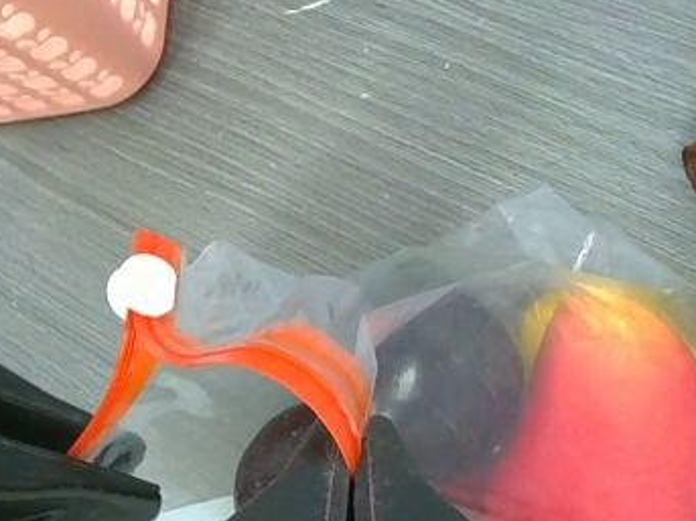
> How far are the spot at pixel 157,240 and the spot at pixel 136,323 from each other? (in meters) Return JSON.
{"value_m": 0.021}
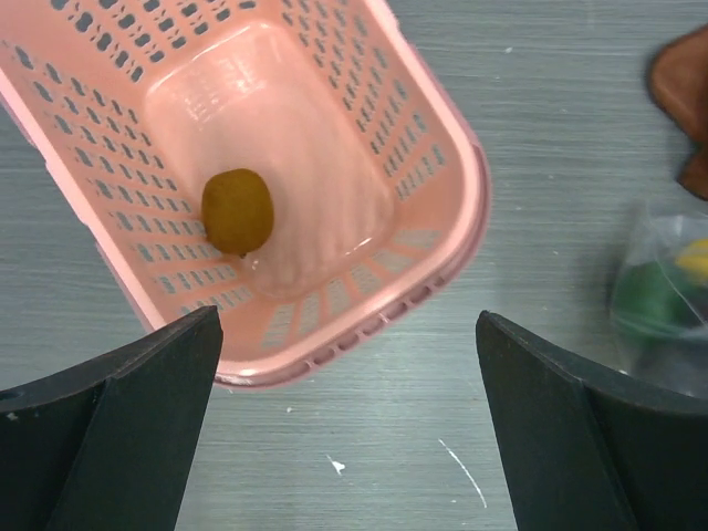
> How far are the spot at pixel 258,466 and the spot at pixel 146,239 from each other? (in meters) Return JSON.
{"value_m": 0.244}
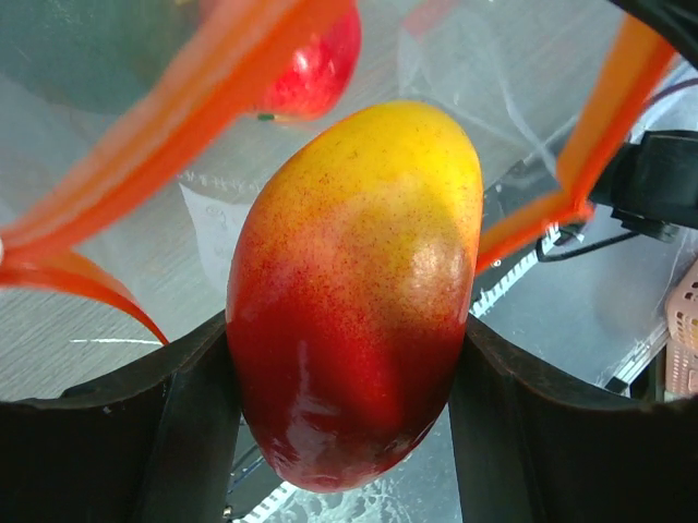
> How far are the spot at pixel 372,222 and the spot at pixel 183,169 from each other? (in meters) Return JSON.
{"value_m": 0.217}
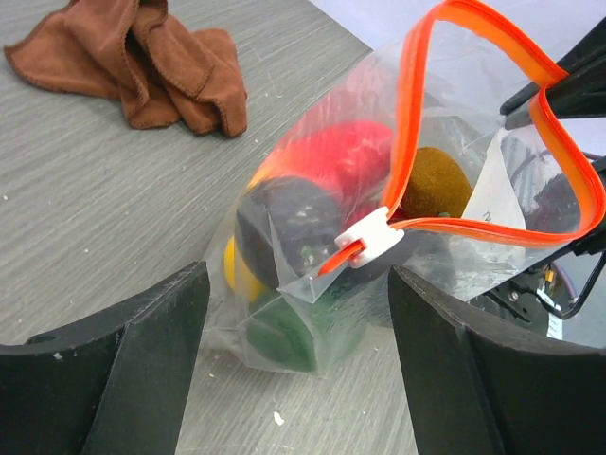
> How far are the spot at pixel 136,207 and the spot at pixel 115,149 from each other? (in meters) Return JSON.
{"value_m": 0.065}
